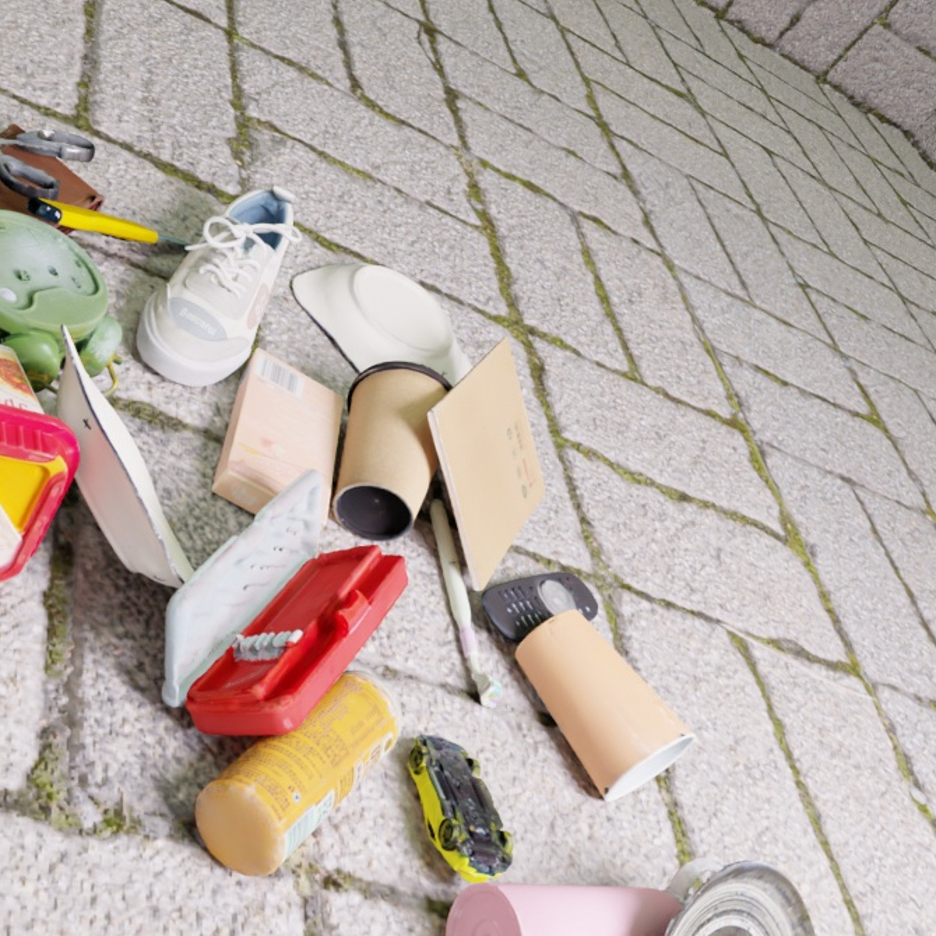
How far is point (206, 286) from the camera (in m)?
0.98
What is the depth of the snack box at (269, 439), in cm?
96.3
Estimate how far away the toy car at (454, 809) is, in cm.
80.5
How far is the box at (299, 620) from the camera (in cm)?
79.7
